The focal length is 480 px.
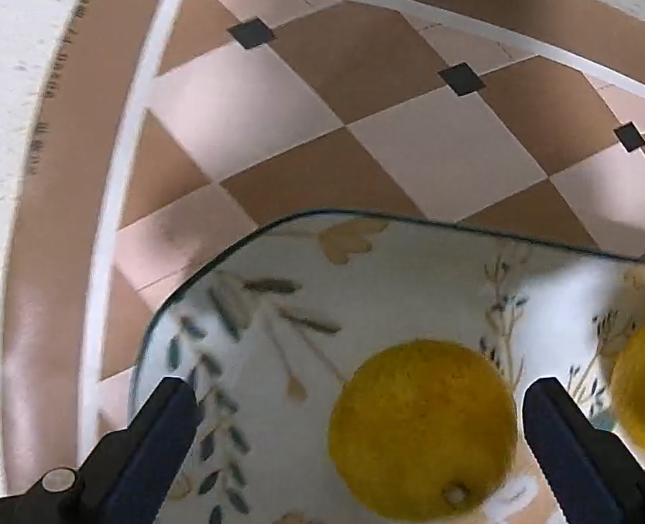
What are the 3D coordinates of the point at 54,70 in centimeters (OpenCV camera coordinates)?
(-11.1, -7.7, 16.0)

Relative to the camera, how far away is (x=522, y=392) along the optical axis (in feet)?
0.542

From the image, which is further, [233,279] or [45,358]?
[45,358]

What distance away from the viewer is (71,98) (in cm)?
16.1

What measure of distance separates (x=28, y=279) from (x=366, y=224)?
135mm

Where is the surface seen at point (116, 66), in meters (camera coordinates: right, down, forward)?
(-0.082, -0.075, 0.162)

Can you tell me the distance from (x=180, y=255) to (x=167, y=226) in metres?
0.012

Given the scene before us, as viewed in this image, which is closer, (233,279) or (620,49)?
(233,279)

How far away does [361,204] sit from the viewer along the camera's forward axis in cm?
16.7

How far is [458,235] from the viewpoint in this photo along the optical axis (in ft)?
0.466

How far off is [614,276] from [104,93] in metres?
0.204

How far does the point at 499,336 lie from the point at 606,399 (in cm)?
6.2

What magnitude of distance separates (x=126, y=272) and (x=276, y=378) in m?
0.067

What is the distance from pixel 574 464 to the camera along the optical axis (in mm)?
79

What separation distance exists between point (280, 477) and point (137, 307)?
0.082m

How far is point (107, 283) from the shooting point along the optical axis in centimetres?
16.6

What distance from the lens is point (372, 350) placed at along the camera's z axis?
0.162 meters

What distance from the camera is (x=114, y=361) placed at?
0.548 ft

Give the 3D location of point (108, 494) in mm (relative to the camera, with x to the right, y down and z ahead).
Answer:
(-37, 39, 68)

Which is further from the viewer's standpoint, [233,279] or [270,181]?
[270,181]

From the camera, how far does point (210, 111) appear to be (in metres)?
0.164
